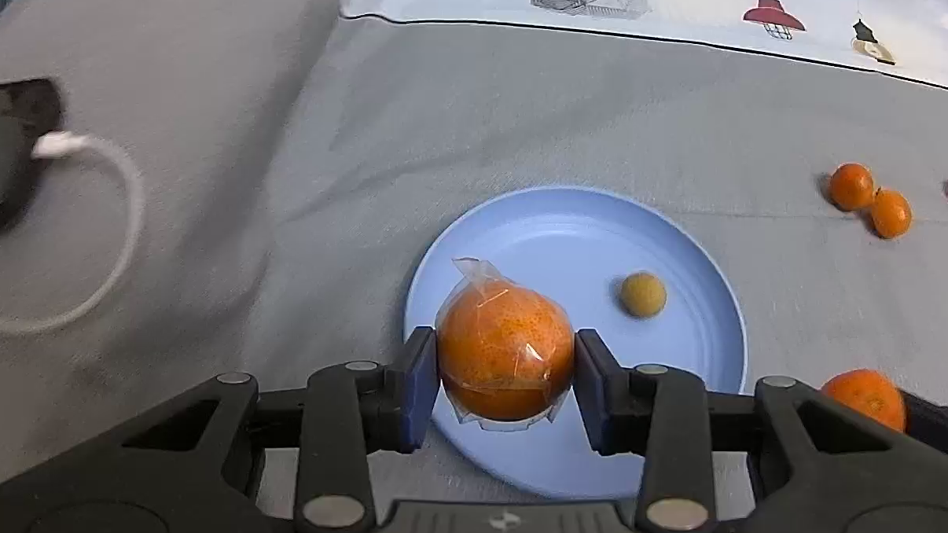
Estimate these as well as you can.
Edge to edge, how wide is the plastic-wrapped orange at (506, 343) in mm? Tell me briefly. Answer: 35 mm, roughly.
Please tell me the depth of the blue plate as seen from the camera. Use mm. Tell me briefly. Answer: The camera is 374 mm from the blue plate.
